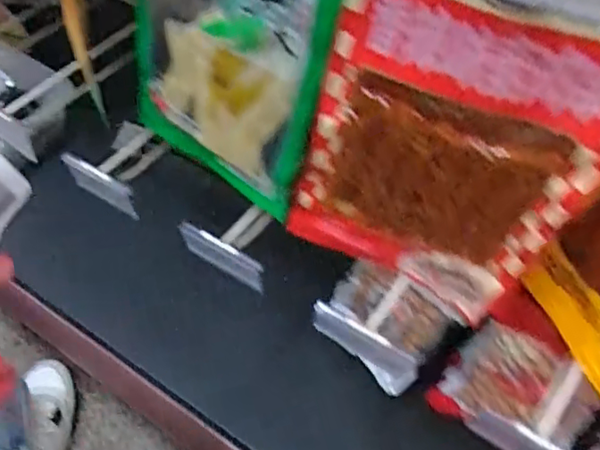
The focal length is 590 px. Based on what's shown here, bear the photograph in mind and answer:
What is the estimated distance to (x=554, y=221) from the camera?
1.280 ft

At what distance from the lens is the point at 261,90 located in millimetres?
442

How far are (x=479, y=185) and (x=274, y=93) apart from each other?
0.15 meters

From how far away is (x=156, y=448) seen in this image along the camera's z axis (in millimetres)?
784

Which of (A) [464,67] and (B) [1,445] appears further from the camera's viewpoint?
(B) [1,445]

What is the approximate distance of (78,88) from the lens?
28.19 inches

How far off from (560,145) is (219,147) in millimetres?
255

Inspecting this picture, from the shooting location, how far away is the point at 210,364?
86.7 centimetres

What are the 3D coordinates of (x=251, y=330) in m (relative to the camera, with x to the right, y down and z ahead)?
(-0.073, 0.154, 0.845)

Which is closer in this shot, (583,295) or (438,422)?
(583,295)

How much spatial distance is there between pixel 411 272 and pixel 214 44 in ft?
0.76

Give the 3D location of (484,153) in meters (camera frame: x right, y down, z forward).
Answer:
(0.101, -0.038, 0.382)

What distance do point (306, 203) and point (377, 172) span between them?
0.261ft

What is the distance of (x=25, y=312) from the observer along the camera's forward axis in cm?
79.2

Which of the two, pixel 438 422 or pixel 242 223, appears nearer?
pixel 242 223

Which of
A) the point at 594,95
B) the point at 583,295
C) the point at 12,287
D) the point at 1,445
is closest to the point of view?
the point at 594,95

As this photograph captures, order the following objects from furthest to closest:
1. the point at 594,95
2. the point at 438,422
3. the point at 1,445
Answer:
the point at 438,422 → the point at 1,445 → the point at 594,95

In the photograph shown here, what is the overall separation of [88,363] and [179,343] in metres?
0.14

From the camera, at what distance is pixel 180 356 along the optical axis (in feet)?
2.83

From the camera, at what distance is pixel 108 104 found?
0.82 metres

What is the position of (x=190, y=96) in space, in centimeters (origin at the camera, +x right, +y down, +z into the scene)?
(-9.4, -10.5, 50.3)

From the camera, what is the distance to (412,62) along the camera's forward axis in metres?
0.36
